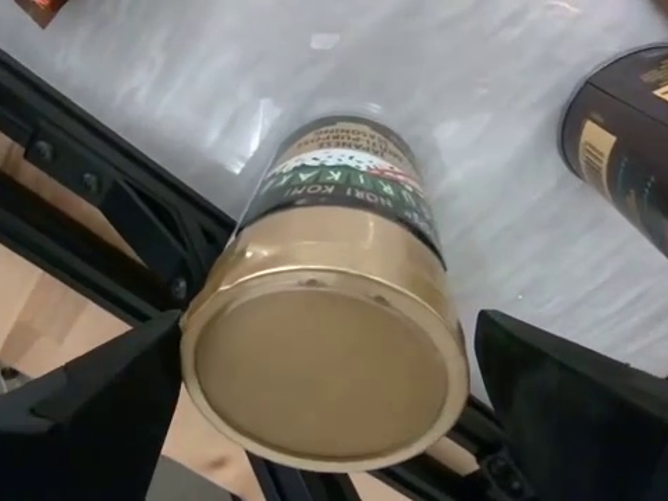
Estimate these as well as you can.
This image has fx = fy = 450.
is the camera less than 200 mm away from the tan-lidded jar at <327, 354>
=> yep
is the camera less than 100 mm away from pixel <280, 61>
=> nope
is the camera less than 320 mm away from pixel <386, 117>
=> yep
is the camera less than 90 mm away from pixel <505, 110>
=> nope
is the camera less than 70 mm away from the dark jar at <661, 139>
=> nope
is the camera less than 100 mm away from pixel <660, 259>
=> nope
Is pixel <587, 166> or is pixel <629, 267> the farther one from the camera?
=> pixel <629, 267>
